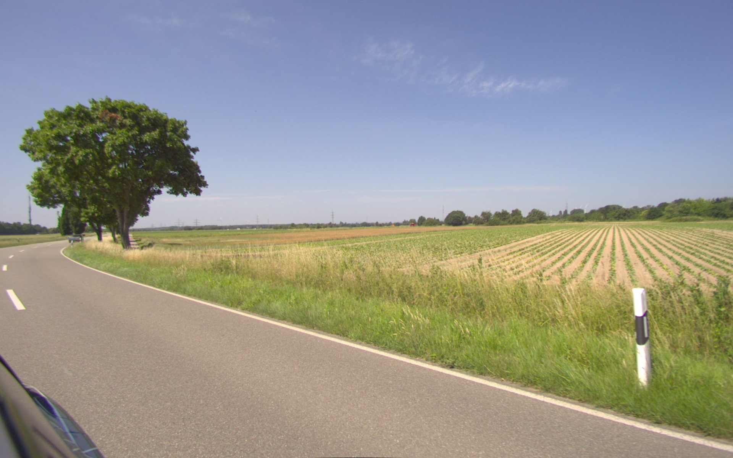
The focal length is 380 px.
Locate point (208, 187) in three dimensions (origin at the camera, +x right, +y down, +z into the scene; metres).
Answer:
(-11.46, -2.94, 28.60)

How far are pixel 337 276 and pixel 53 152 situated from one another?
24.3 metres

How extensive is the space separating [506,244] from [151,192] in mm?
35471

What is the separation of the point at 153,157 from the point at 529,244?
38.9 metres

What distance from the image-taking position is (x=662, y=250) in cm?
3032

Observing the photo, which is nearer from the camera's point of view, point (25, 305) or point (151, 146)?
point (25, 305)

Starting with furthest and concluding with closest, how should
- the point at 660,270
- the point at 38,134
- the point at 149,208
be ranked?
1. the point at 149,208
2. the point at 38,134
3. the point at 660,270

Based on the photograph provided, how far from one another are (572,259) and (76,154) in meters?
32.2

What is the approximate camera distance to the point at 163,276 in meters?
11.9

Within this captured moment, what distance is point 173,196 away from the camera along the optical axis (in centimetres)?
3143

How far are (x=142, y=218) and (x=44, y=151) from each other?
8.23 meters

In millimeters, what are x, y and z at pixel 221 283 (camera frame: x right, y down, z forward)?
(-3637, 1417, 9981)

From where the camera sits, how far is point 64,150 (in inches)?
896

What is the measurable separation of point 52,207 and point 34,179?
11.6 feet

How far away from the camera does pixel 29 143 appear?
2417cm

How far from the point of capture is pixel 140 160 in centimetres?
2632

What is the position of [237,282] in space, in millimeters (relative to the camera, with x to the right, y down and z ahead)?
(-3152, 1349, 9705)

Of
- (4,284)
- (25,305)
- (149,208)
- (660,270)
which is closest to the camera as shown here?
(25,305)

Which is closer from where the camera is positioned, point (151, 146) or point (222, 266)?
point (222, 266)

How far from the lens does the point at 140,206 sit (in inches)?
1190

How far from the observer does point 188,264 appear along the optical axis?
14.6m

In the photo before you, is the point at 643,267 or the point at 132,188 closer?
the point at 643,267

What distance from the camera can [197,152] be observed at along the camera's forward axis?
28211 millimetres
